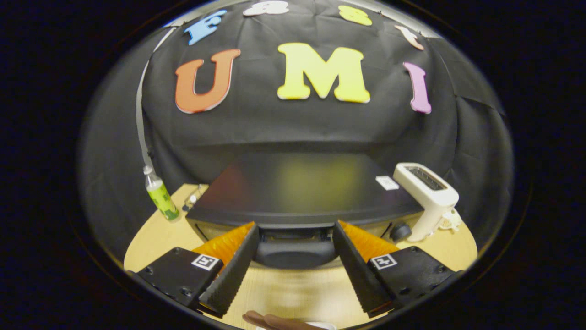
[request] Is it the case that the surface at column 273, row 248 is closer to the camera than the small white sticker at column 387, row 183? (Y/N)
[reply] Y
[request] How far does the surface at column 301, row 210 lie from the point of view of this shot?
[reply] About 166 mm
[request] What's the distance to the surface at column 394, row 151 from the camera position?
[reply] About 536 mm
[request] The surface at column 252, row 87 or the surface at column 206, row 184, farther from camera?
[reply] The surface at column 206, row 184
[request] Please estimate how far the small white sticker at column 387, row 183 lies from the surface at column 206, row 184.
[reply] About 638 mm
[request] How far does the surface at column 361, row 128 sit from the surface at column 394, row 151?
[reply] About 202 mm
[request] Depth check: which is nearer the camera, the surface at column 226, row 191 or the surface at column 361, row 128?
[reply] The surface at column 226, row 191
